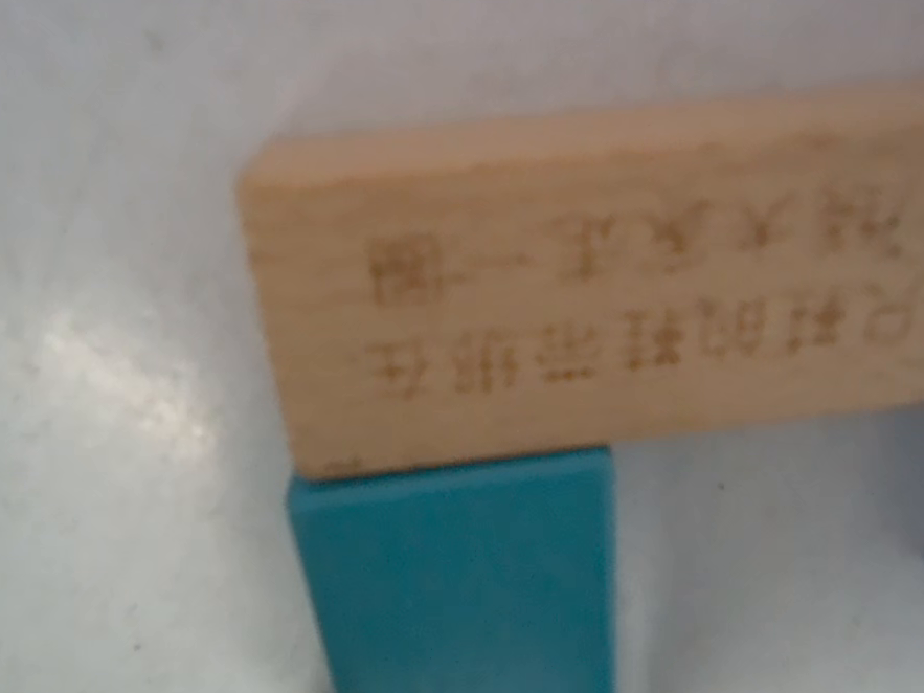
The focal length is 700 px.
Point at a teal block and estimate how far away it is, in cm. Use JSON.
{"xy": [462, 604], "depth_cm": 6.8}
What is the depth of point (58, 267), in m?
0.06
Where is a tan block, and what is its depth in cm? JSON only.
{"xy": [721, 278], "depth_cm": 5.6}
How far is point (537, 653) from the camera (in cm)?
7.2
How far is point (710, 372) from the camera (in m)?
0.06
